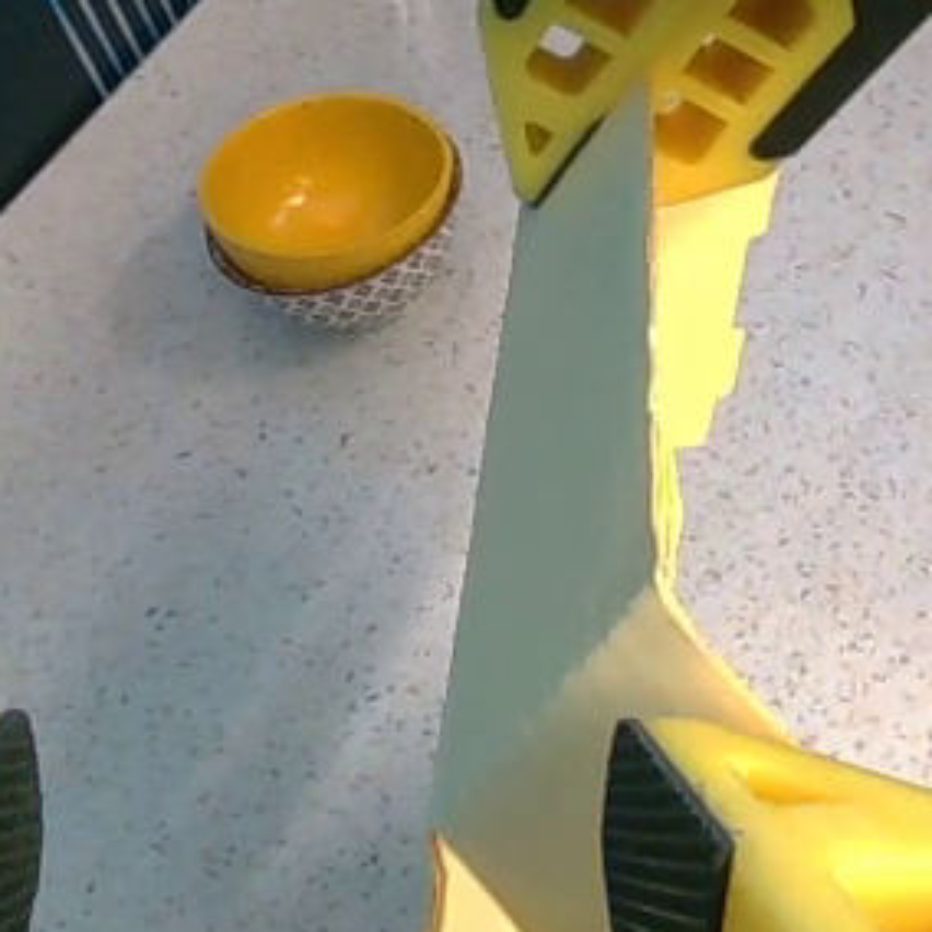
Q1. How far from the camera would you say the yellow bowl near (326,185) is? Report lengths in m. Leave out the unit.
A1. 0.600

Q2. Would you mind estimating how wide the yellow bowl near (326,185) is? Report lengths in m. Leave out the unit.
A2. 0.111

